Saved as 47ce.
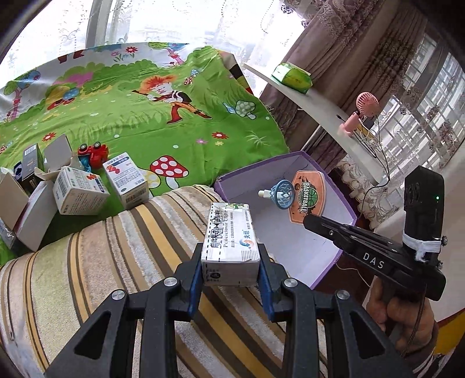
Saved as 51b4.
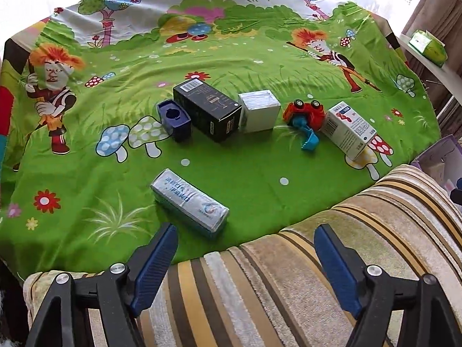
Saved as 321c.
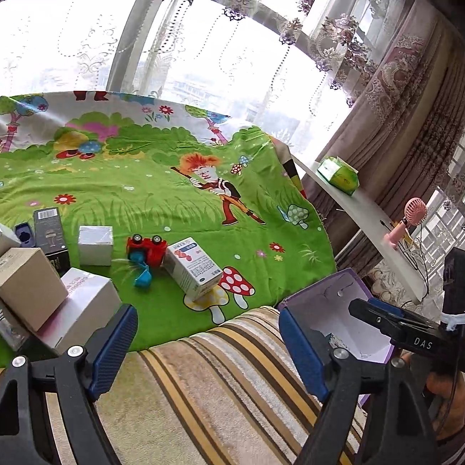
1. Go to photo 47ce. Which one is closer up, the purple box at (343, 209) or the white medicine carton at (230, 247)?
white medicine carton
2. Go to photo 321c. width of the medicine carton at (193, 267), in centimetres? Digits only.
7.5
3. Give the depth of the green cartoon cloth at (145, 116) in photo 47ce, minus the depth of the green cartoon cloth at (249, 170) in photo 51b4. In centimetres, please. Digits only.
9.9
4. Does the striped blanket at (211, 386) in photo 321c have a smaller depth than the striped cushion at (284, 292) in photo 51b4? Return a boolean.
False
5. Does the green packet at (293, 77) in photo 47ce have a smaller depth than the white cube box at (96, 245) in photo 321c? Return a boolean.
False
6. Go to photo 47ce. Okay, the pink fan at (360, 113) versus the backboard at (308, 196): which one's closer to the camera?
backboard
